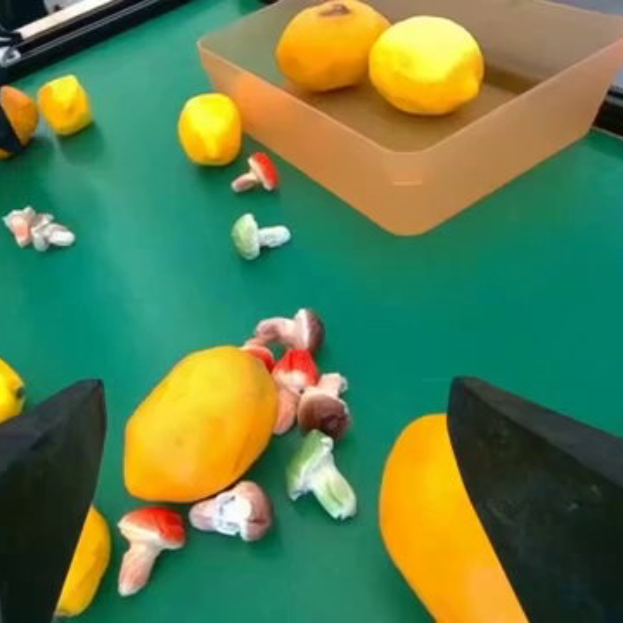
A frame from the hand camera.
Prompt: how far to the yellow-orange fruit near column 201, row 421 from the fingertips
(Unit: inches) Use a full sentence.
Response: The separation between the fingertips and the yellow-orange fruit near column 201, row 421 measures 5.1 inches.

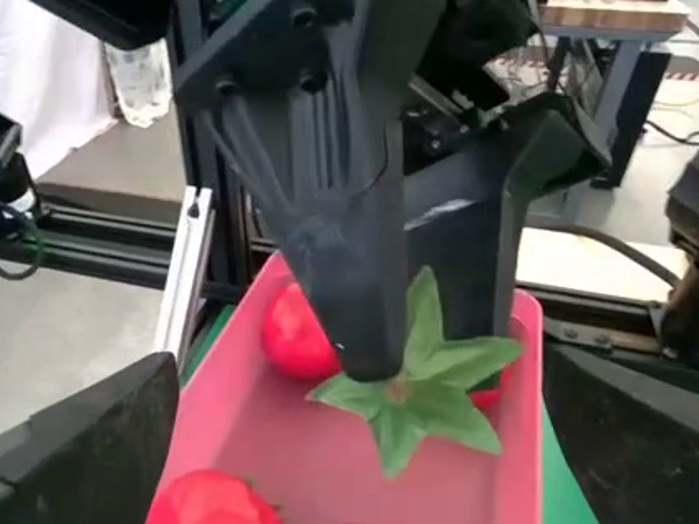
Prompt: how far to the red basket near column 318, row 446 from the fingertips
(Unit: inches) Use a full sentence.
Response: The separation between the fingertips and the red basket near column 318, row 446 measures 10.1 inches.

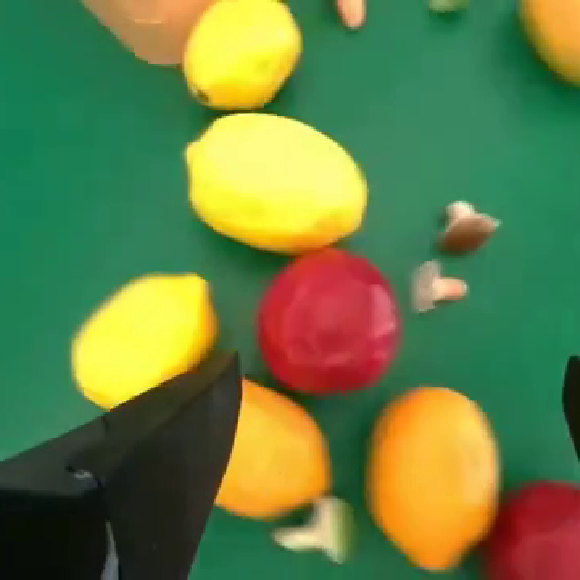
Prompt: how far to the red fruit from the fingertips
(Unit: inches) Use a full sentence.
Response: The separation between the fingertips and the red fruit measures 4.4 inches.

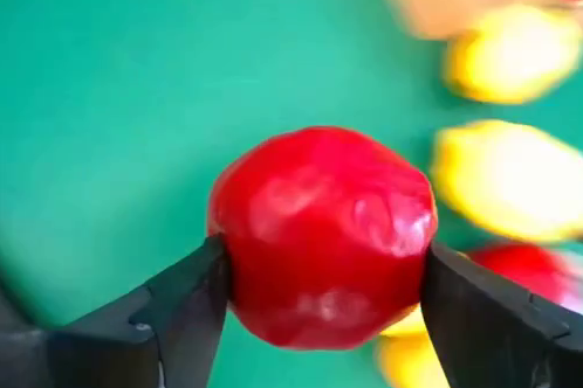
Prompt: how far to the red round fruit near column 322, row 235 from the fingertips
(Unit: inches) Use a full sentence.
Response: The separation between the fingertips and the red round fruit near column 322, row 235 measures 1.0 inches.

